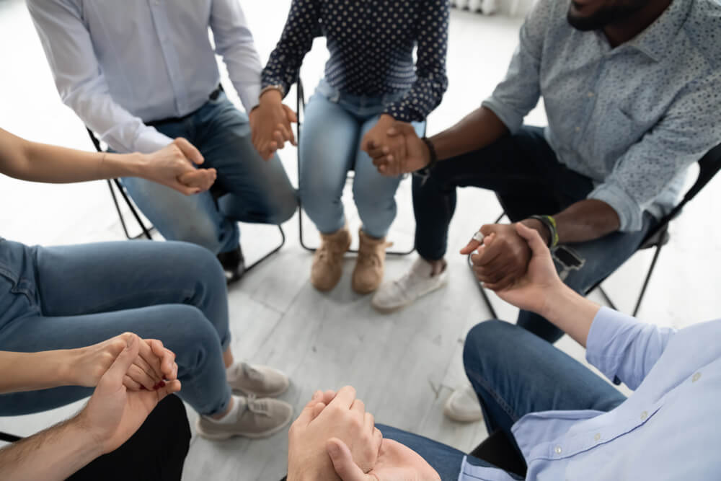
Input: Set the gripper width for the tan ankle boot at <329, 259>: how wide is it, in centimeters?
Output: 9.3
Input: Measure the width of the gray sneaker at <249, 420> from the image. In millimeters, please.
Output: 101
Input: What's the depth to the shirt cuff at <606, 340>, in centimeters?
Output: 88.0
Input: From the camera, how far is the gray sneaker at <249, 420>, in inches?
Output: 47.7
